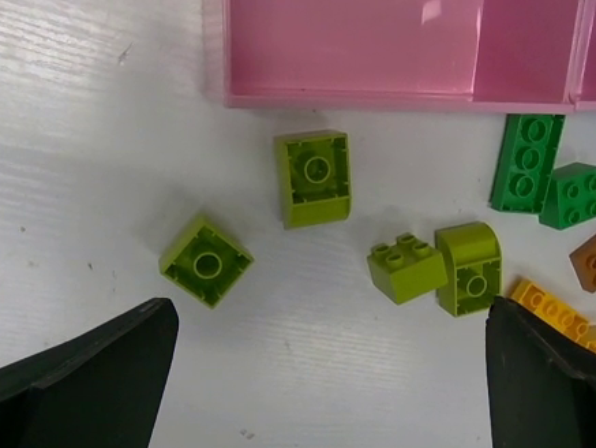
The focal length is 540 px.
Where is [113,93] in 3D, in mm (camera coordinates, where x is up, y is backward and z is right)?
(57, -245, -81)

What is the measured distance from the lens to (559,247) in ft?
1.110

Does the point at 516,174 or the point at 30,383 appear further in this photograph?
the point at 516,174

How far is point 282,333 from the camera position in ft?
0.978

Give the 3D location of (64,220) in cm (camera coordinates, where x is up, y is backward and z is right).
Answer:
(0.1, -25.3, -10.7)

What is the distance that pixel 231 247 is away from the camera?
0.262 m

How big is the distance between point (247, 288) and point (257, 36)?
0.125 m

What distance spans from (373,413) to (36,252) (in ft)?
0.698

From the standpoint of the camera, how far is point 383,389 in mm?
327

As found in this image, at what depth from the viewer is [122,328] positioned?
12.5 cm

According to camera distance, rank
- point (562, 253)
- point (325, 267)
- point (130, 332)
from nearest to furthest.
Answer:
point (130, 332)
point (325, 267)
point (562, 253)

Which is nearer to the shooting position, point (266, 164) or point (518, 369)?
point (518, 369)

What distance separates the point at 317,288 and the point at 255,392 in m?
0.070

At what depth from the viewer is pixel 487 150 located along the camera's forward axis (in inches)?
12.01

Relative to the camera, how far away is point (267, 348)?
0.298 meters

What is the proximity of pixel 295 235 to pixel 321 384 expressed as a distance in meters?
0.094

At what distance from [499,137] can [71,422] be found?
274 millimetres

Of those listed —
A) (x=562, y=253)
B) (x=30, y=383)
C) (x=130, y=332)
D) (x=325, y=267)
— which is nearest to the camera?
(x=30, y=383)

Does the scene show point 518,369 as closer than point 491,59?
Yes

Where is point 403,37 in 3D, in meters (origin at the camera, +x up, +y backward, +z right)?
(0.094, -0.272, 0.053)

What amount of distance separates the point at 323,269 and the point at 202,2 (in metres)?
0.145

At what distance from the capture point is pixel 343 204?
0.268 metres

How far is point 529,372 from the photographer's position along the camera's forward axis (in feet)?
0.318
